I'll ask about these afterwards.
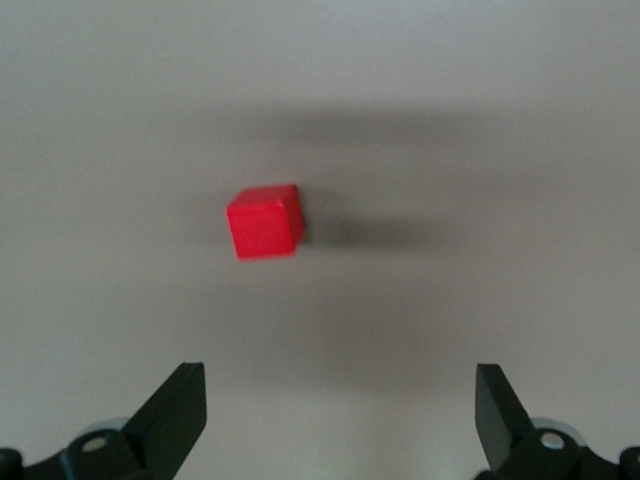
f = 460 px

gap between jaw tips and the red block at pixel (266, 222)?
0.217 m.

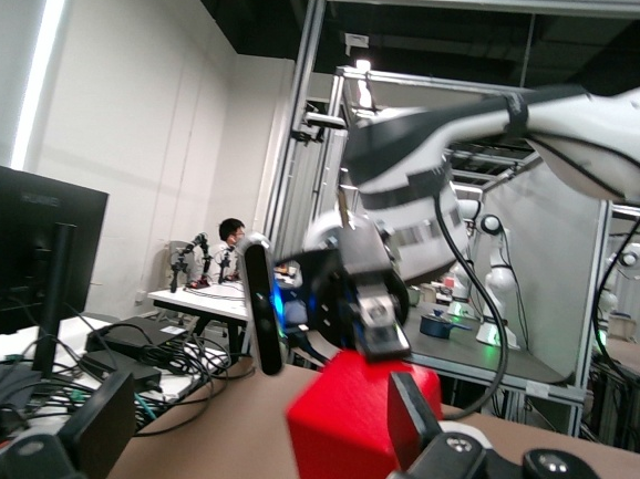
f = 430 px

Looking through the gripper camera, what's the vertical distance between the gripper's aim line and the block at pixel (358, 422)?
Down by 0.045 m.

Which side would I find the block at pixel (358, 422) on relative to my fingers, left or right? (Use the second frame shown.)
Right.

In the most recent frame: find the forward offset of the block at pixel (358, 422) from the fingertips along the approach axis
0.048 m.

